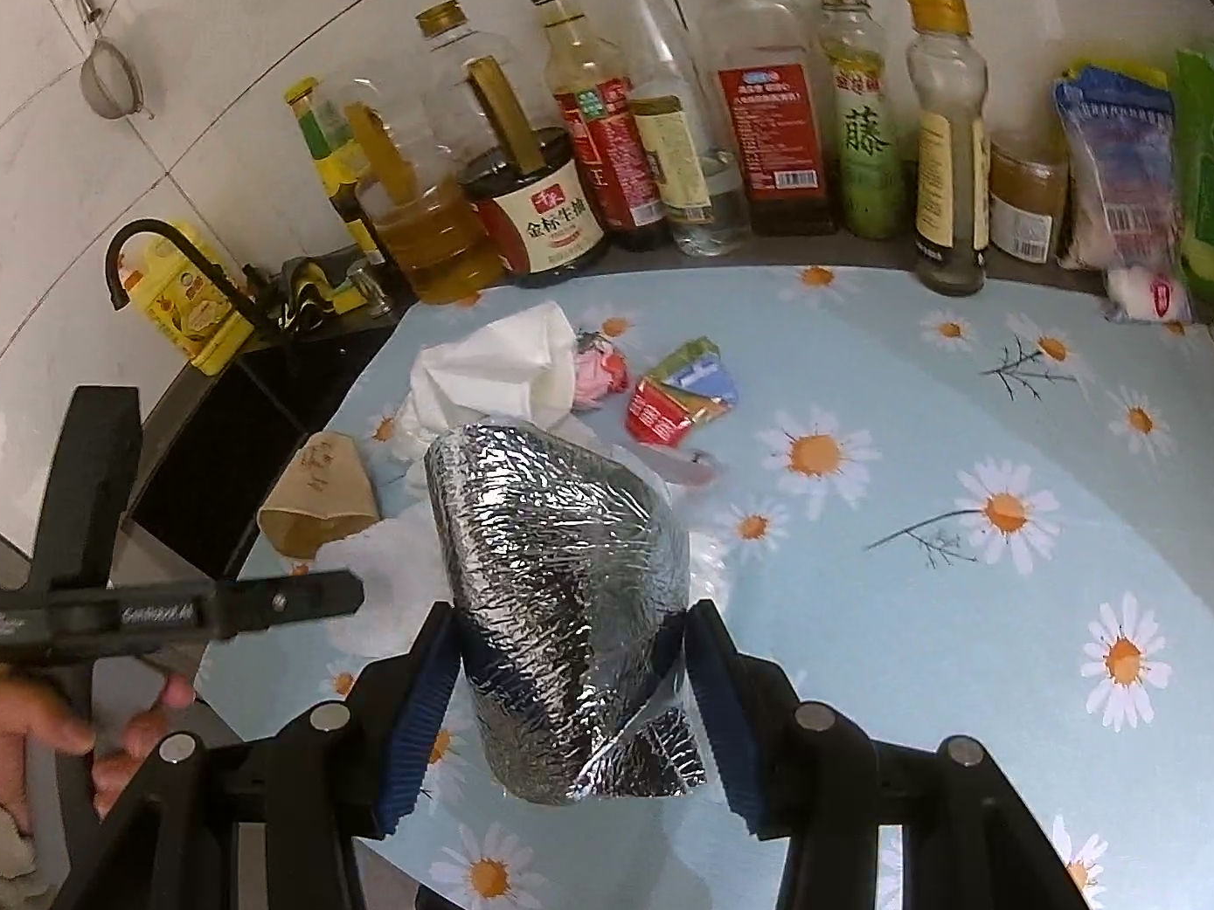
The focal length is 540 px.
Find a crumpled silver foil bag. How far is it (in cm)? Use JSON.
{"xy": [566, 604], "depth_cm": 10.1}
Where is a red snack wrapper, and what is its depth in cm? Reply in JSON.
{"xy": [680, 399], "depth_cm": 28.4}
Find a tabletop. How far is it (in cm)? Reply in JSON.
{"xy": [925, 604], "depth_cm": 18.9}
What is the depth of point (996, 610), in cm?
17.2
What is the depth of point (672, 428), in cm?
28.2
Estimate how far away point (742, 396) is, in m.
0.29
